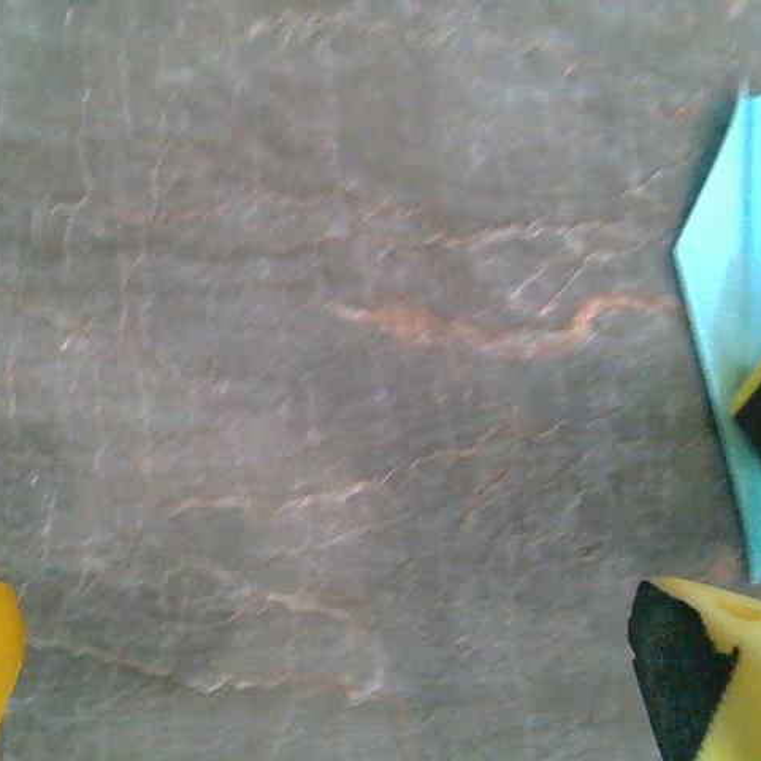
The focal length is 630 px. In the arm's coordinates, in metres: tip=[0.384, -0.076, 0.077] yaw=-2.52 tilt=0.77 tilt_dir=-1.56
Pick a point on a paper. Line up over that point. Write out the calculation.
Paper: at (752, 246)
Going straight down, the gripper lands at: (194, 566)
Error right in the picture ≈ 0.241 m
Error up in the picture ≈ 0.118 m
Picture right, in the arm's axes = (cos(yaw), sin(yaw)) = (cos(-2.52), sin(-2.52)) = (-0.813, -0.582)
Picture up, in the arm's axes = (-sin(yaw), cos(yaw)) = (0.582, -0.813)
Move = error right × picture right + error up × picture up = 0.241 × (-0.813, -0.582) + 0.118 × (0.582, -0.813) = (-0.127, -0.236) m
Goal = tip + move = (0.384, -0.076) + (-0.127, -0.236) = (0.257, -0.312) m
Length of the move = √((-0.127)² + (-0.236)²) = 0.268 m
Lined up to begin with (within 0.02 m)? 0.268 ≥ 0.02, so no
